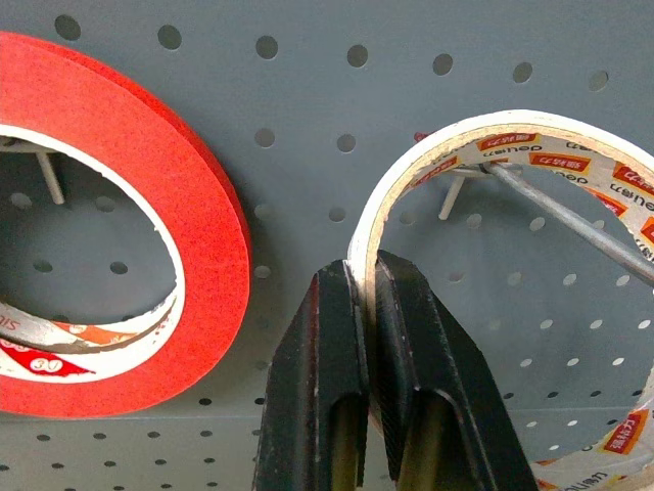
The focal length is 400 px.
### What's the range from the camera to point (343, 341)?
0.066 meters

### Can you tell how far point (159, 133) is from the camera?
0.101 meters

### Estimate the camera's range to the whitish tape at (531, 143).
0.102 meters

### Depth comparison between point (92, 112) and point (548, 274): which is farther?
point (548, 274)

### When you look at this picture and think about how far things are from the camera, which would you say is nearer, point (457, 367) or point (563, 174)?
point (457, 367)

